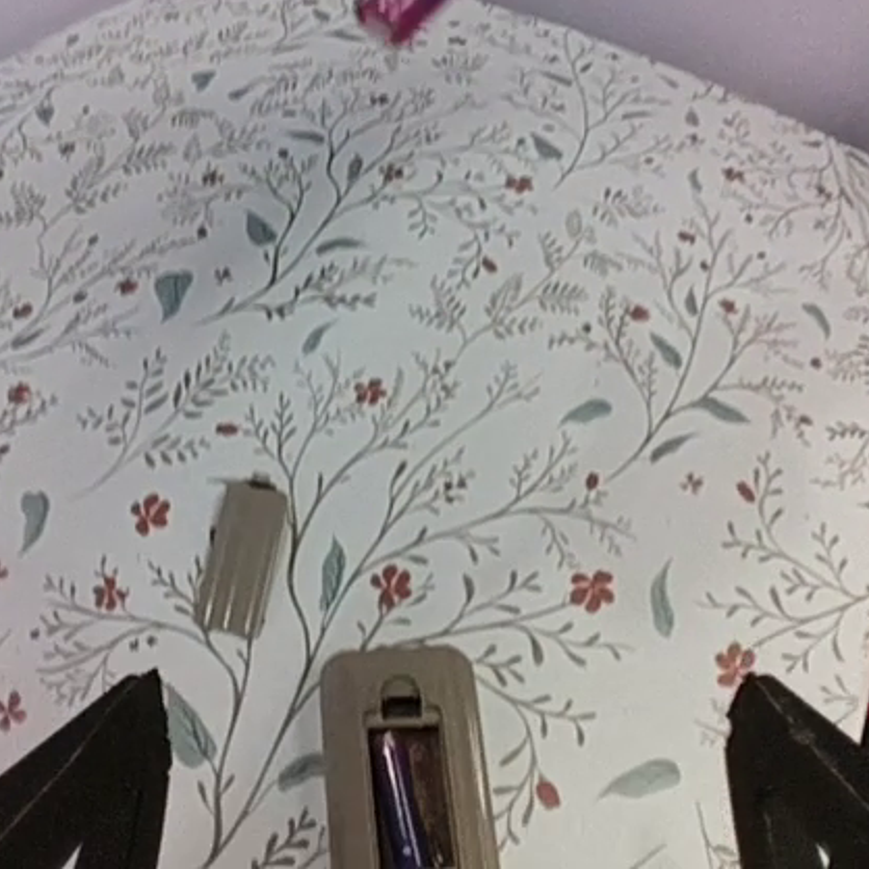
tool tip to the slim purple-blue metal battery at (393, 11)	11 centimeters
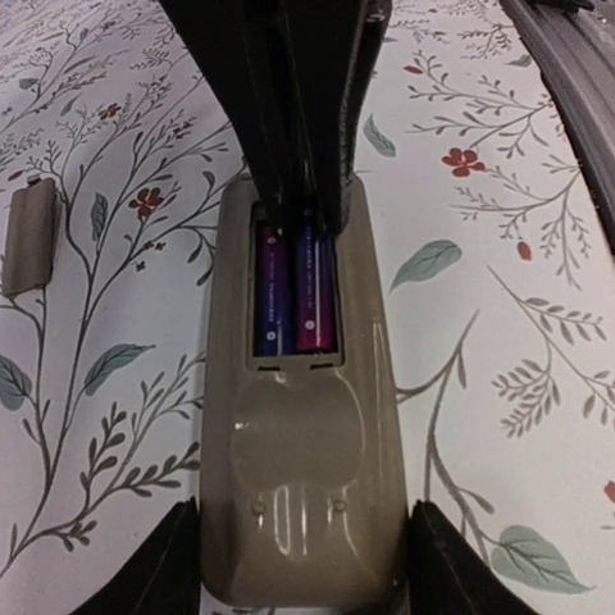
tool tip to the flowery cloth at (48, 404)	9 centimeters
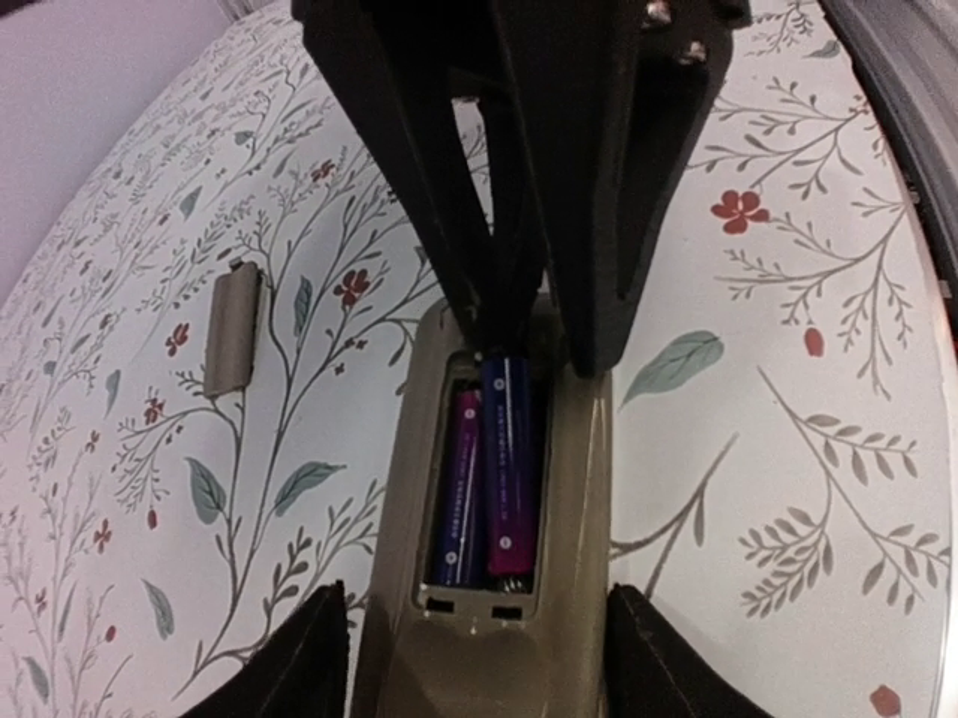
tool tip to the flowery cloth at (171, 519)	12 centimeters
